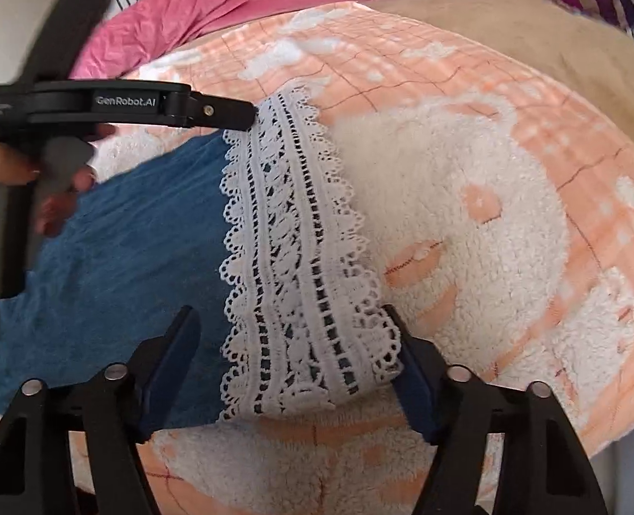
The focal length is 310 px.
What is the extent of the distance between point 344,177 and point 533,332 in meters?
0.13

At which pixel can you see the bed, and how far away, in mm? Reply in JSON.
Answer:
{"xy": [510, 177], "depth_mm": 145}

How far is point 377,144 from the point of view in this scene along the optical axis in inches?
7.30

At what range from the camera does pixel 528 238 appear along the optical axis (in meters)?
0.12

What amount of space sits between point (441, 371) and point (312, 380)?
0.131 ft

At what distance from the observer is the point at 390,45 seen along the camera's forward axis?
0.935 feet

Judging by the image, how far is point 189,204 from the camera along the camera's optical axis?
0.18 m

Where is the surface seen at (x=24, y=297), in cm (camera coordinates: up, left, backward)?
(-4.2, 25.4, -18.0)

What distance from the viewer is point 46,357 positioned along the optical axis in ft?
0.47

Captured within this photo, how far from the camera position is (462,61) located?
237 mm

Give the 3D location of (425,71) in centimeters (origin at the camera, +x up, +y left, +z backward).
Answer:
(16.8, -10.5, -23.6)

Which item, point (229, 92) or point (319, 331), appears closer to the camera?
point (319, 331)

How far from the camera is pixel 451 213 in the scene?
0.14m

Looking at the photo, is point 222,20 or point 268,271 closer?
point 268,271

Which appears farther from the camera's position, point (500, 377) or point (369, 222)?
point (369, 222)

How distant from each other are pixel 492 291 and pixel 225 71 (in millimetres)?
410

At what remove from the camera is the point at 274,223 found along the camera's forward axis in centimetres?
14.0

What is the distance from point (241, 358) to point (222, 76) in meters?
0.38
